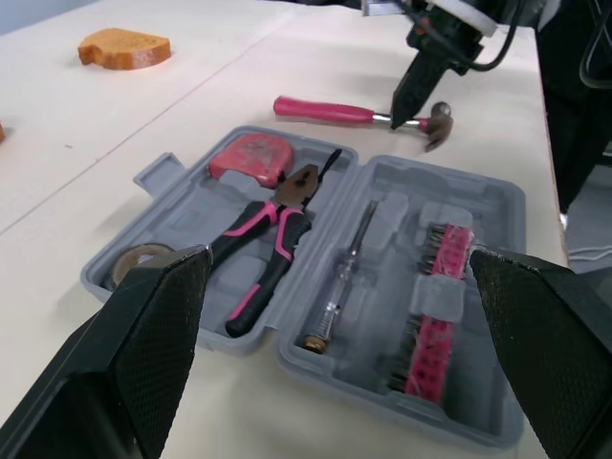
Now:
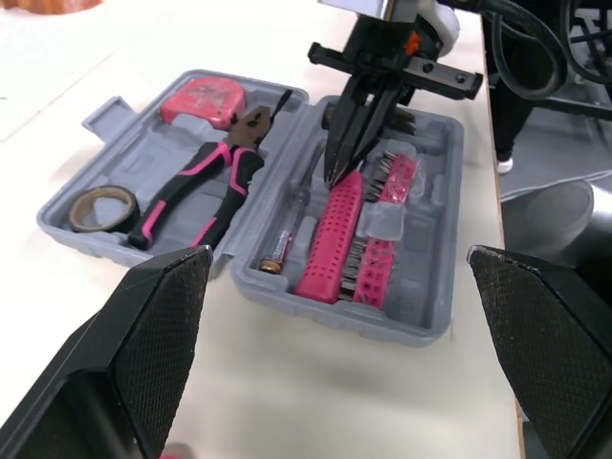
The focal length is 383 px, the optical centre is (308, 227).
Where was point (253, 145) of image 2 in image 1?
[301, 206]
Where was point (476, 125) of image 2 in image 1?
[539, 191]
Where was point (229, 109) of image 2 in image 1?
[276, 167]
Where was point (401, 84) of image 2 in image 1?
moved
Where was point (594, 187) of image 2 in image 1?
out of view
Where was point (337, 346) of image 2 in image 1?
[387, 444]
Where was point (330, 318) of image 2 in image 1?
[381, 412]
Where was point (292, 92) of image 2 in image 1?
[341, 151]
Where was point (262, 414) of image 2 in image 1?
out of view
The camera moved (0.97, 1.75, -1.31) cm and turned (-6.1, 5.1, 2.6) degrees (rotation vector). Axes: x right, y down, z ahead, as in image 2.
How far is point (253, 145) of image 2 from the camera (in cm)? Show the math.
In image 1: (301, 206)
Lens distortion: small
Without the rotation = (301, 206) rotated by (6.1, -5.1, -2.6) degrees = (265, 166)
Parallax in y = 166 − 145 = 21 px
Pixels from centre = 166 − 227 = -61 px
Depth = (focal length × move down − pixels from centre × move ahead) ÷ parallax = (383 × 1.75 − (-61) × (-1.31)) ÷ 21 = (670.25 − 79.91) ÷ 21 = 590.34 ÷ 21 = 28.1 cm
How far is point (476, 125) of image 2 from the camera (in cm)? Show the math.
In image 1: (539, 191)
Lens distortion: small
Without the rotation = (539, 191) rotated by (6.1, -5.1, -2.6) degrees = (495, 143)
Parallax in x = 495 − 476 = 19 px
Pixels from centre = 495 − 308 = 187 px
Depth = (focal length × move right − pixels from centre × move ahead) ÷ parallax = (383 × 0.97 − 187 × (-1.31)) ÷ 19 = (371.51 − (-244.97)) ÷ 19 = 616.48 ÷ 19 = 32.4 cm
